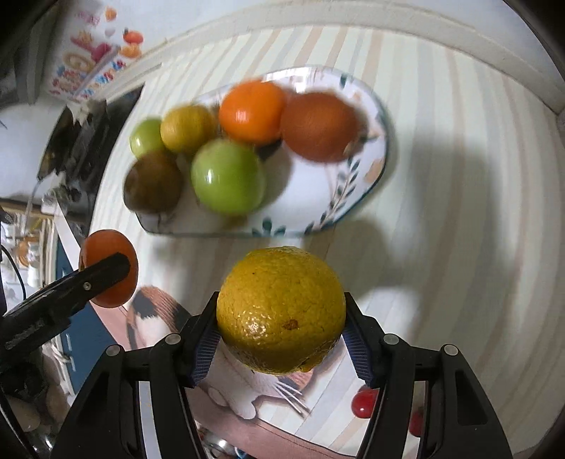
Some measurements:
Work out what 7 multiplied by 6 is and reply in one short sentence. Seven multiplied by six is 42.
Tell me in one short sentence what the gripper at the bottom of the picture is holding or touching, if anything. It is holding a round yellow-orange fruit.
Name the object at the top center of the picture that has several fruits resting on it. A white plate.
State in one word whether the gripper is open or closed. Closed
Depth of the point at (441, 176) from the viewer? 0.125 m or so.
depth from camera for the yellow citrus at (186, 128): Maybe 0.150 m.
